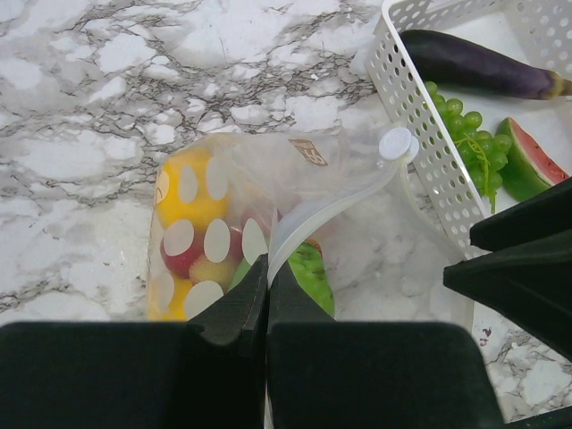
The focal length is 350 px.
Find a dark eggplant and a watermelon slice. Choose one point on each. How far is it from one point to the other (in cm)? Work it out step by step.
Dark eggplant: pixel (445, 58), depth ≈ 34.7 cm
Watermelon slice: pixel (529, 173), depth ≈ 35.5 cm
Difference across the image ≈ 14.5 cm
Depth difference = 35.5 - 34.7 = 0.8 cm
Distance = √(difference across the image² + depth difference²) = √(14.5² + 0.8²) = 14.5 cm
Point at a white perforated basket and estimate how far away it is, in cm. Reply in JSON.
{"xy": [527, 30], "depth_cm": 39.7}
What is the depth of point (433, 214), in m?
0.376
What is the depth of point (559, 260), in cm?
13.5
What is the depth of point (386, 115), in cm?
38.5
